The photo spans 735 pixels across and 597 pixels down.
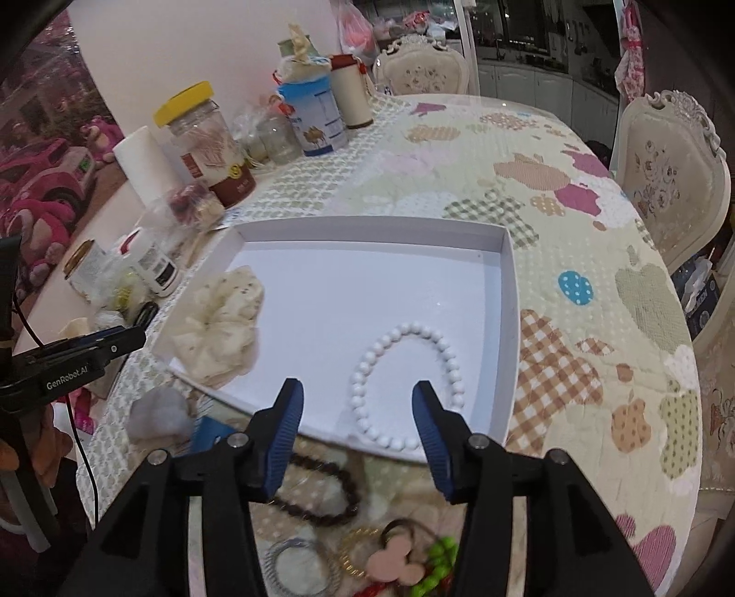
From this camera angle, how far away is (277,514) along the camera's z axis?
164 millimetres

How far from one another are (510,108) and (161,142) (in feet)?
2.74

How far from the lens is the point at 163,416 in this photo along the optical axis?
0.20 meters

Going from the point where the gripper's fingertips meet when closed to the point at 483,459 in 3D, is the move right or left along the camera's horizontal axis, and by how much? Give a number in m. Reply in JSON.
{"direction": "right", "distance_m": 0.035}

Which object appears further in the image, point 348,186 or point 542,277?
point 348,186

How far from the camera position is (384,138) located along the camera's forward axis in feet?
1.59

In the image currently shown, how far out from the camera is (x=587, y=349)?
0.17m

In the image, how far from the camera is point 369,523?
0.15 m

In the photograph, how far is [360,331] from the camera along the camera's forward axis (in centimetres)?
23.7

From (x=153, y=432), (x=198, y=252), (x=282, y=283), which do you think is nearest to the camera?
(x=153, y=432)

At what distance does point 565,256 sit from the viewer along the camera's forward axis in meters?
0.23

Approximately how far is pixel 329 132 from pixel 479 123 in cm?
32.7

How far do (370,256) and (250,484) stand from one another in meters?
0.25

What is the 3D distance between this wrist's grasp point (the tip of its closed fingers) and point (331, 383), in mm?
91

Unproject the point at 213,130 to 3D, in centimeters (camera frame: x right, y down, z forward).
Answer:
(-24.6, -32.1, 36.8)

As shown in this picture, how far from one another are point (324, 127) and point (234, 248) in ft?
1.01

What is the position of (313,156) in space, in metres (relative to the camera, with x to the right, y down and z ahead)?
(-0.083, -0.321, 0.505)

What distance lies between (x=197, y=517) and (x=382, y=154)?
565 millimetres

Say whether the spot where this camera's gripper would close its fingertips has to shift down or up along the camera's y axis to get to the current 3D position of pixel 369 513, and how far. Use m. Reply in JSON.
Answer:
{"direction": "down", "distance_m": 0.097}

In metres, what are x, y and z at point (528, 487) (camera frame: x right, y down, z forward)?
(0.053, 0.053, 0.061)

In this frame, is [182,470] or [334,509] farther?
[334,509]

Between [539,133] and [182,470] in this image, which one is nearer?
[182,470]

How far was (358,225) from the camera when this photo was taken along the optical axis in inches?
11.39

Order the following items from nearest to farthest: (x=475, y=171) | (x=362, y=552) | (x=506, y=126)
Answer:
(x=362, y=552) < (x=475, y=171) < (x=506, y=126)

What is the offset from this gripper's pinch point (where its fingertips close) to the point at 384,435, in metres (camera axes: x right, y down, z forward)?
(0.020, 0.047, 0.050)

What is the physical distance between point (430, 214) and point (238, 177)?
368 mm

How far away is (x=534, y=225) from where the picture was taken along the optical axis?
0.26 m
